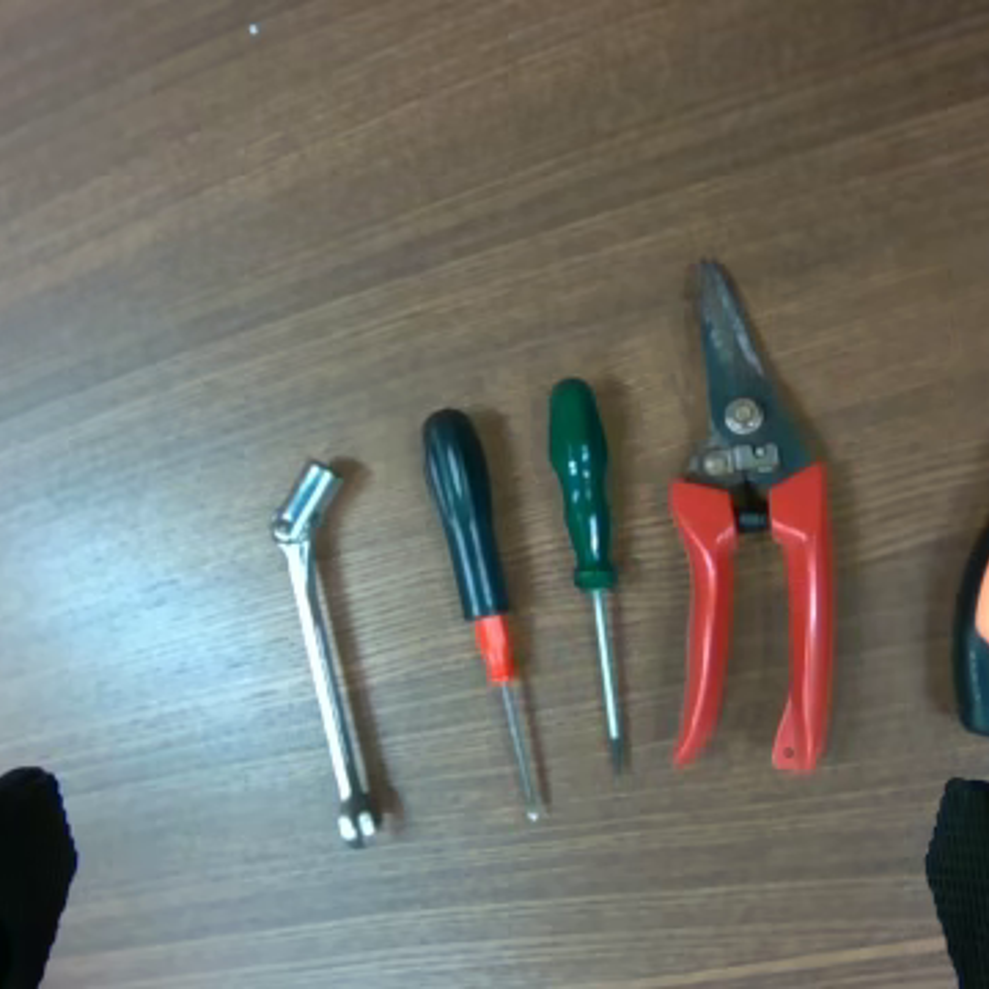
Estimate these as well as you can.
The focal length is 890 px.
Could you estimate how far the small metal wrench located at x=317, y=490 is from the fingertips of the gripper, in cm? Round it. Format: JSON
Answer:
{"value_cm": 26}
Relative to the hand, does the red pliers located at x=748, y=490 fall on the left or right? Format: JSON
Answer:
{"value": "right"}
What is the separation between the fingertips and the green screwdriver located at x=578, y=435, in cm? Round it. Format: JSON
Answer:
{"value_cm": 22}
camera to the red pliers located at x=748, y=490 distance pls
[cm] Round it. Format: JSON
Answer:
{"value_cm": 30}
